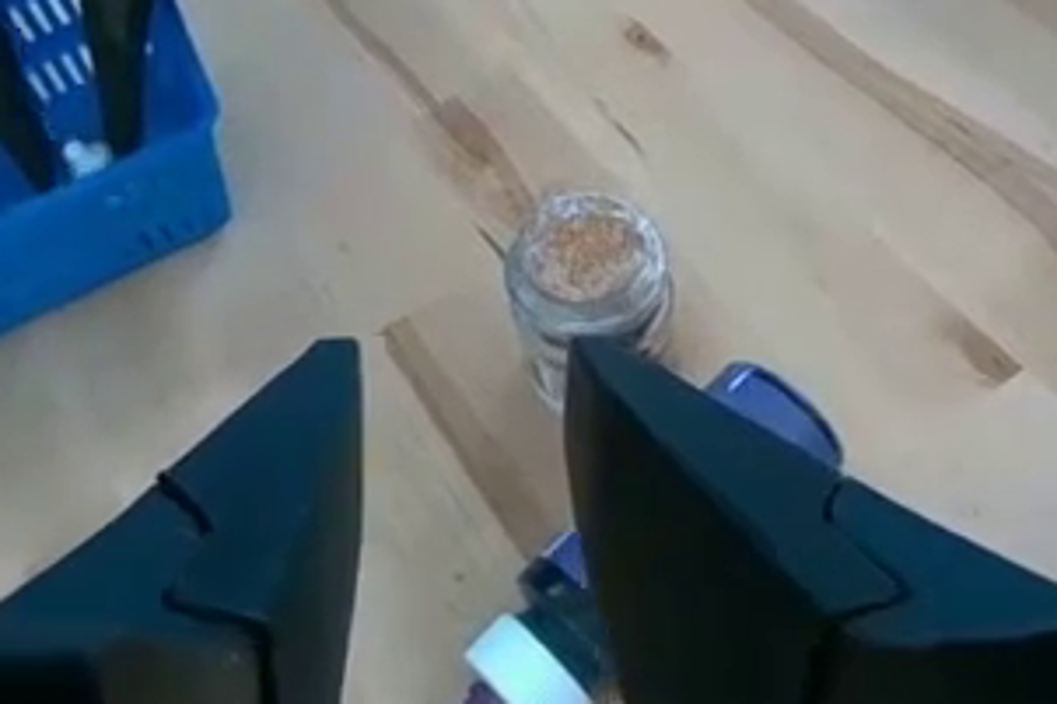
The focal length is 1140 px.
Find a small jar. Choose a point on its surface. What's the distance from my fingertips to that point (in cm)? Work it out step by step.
Where the fingertips would meet: pixel (488, 402), depth ≈ 10.9 cm
Small jar: pixel (582, 264), depth ≈ 26.7 cm
Ahead = object depth - fingertip depth = 26.7 - 10.9 = 15.8 cm
Right of the fingertips ≈ 3.7 cm
Down from the fingertips ≈ -0.5 cm
Straight-line distance = sqrt(ahead^2 + right^2 + down^2) = sqrt(15.8^2 + 3.7^2 + (-0.5)^2) = 16.2 cm
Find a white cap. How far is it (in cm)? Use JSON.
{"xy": [512, 663], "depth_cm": 24.6}
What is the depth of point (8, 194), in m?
0.410
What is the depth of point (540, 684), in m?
0.243
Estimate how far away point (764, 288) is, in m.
0.316
